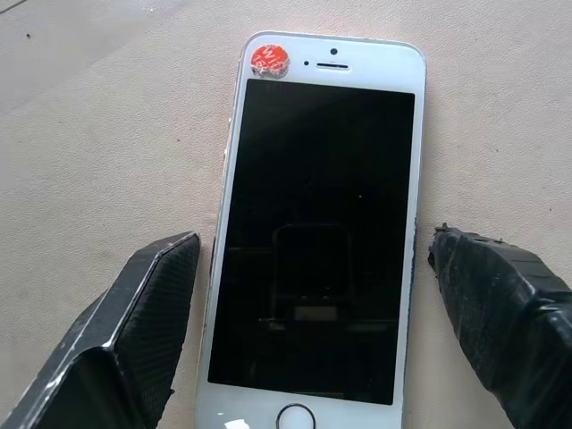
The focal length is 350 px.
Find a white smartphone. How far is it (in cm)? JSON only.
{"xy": [319, 234], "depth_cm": 9.6}
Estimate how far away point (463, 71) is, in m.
0.11
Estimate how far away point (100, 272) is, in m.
0.11
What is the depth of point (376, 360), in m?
0.09
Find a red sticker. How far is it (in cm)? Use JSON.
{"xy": [270, 60], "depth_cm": 10.4}
